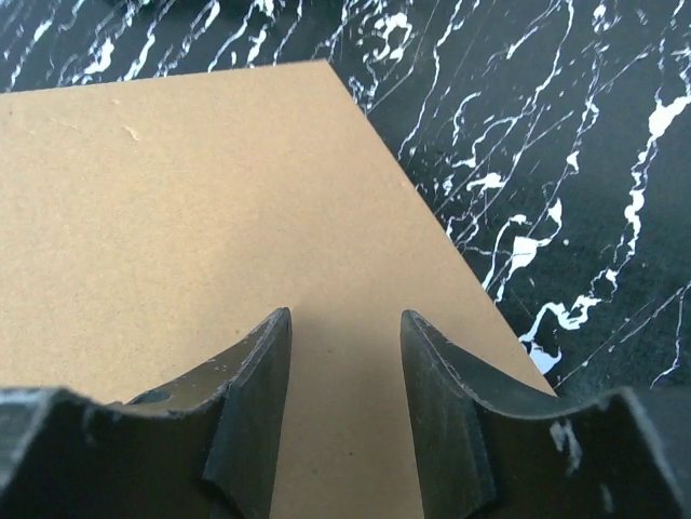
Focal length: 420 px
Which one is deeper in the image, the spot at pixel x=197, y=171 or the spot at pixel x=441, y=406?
Farther: the spot at pixel x=197, y=171
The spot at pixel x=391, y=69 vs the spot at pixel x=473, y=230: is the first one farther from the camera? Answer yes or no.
Yes.
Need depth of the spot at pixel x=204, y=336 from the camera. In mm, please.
Estimated at 148 mm.
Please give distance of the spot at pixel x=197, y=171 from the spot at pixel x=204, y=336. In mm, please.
Straight line: 77 mm.
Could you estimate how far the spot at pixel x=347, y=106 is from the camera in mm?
231 mm or so.
